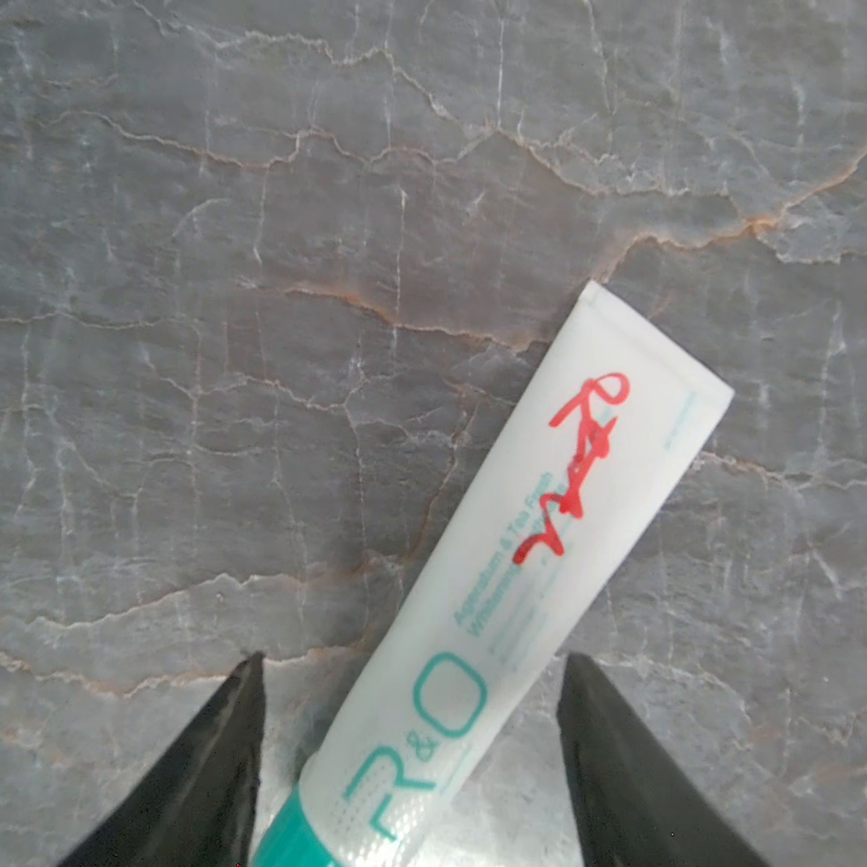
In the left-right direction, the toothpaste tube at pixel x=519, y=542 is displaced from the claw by three centimetres to the right.
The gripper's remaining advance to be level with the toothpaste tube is three centimetres.
